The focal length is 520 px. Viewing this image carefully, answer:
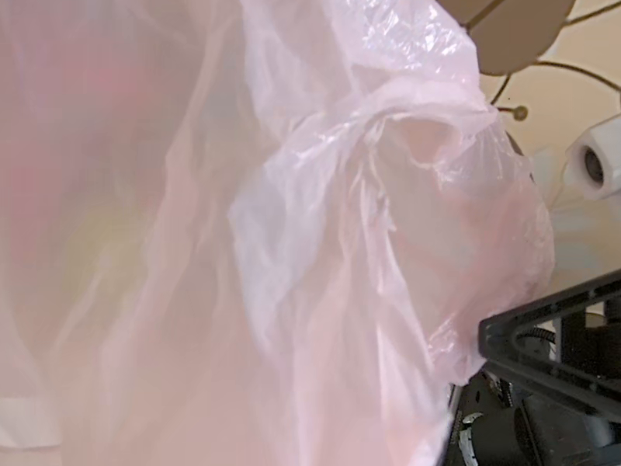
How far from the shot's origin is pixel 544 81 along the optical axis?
2.117ft

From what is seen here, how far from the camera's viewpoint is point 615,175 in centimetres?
26.0

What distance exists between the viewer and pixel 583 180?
0.287 m

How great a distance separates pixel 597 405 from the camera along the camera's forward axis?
232mm

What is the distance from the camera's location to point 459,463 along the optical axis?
47.9cm

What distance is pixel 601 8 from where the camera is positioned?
0.591m

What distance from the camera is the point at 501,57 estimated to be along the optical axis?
2.139 ft
